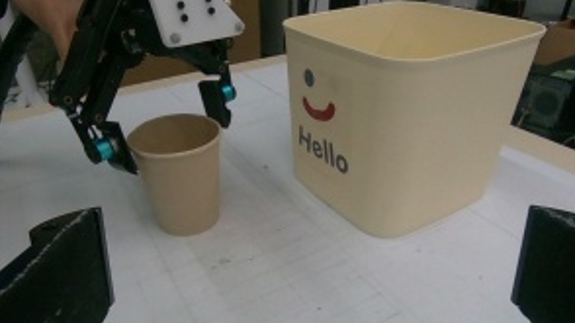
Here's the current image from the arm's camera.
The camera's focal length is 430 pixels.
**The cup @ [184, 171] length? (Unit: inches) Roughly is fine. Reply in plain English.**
The real-world length of the cup @ [184, 171] comes to approximately 4 in.

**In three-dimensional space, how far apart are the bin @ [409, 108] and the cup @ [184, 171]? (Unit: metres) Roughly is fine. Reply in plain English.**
The real-world distance between the bin @ [409, 108] and the cup @ [184, 171] is approximately 0.16 m.

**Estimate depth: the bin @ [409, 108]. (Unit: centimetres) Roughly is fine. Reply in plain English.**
The estimated depth of the bin @ [409, 108] from the camera is 28 cm.

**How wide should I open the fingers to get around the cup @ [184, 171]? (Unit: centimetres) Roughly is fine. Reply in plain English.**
The cup @ [184, 171] measures 6 cm across.

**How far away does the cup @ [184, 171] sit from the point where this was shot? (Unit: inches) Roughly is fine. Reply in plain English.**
The estimated depth of the cup @ [184, 171] from the camera is 12 in.

